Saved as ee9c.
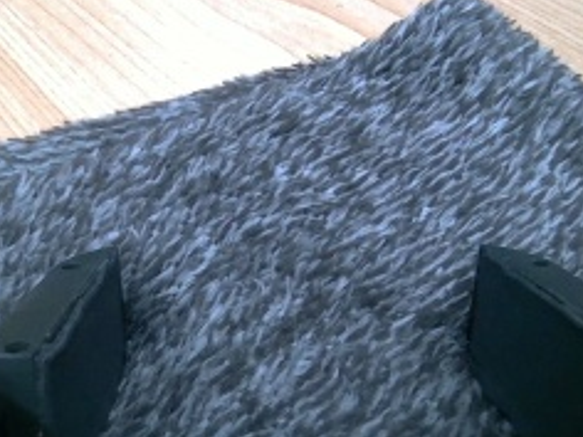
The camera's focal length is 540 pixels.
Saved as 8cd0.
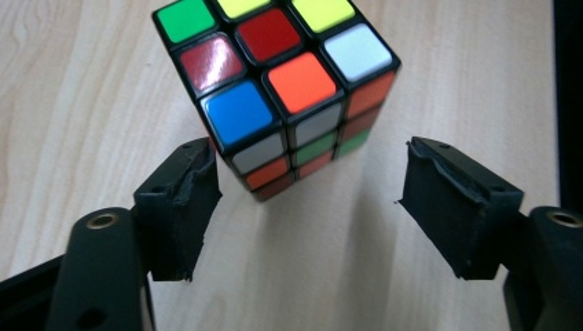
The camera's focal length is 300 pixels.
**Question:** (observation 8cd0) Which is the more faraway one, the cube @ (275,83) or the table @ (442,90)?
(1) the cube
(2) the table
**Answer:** (2)

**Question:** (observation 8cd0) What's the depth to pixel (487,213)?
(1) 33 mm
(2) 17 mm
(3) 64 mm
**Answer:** (3)

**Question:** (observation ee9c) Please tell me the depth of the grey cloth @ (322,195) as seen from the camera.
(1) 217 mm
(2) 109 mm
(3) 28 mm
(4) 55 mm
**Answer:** (2)

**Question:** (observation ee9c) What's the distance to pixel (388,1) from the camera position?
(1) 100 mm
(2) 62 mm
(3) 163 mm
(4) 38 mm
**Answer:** (3)

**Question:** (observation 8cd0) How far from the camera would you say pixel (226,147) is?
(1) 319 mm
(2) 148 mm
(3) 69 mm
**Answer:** (3)

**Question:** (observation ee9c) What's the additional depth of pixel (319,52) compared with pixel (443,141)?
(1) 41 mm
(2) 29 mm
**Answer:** (2)

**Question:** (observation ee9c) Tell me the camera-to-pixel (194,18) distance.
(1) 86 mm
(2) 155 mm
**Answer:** (2)

